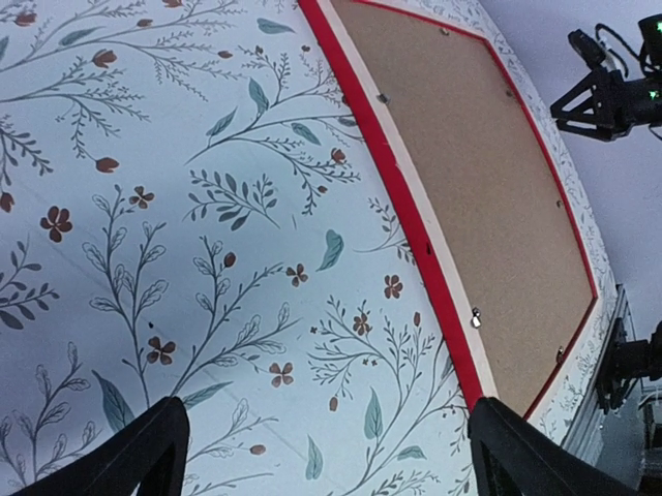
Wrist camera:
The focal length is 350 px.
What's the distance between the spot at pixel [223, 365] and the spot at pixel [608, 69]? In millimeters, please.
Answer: 498
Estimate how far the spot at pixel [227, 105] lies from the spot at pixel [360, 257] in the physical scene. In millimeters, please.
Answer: 125
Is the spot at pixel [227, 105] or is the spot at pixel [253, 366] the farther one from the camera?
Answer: spot at pixel [227, 105]
